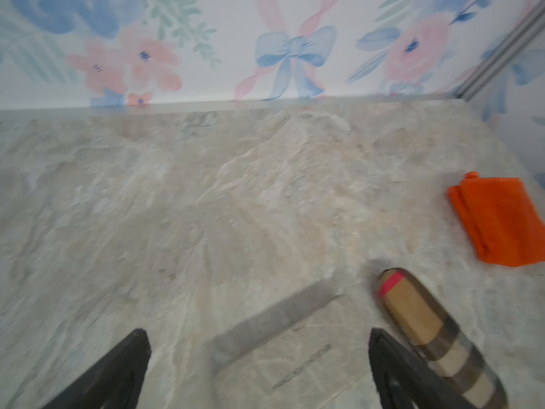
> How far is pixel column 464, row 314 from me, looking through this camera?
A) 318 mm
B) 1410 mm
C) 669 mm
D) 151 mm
A
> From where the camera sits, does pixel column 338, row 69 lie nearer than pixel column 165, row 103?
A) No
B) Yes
A
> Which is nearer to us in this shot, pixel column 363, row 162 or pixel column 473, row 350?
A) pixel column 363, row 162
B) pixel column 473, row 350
B
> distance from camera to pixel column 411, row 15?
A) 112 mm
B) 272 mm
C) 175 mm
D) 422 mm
D
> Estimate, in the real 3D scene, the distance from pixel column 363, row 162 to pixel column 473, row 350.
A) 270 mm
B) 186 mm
A
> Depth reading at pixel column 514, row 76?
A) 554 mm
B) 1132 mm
A
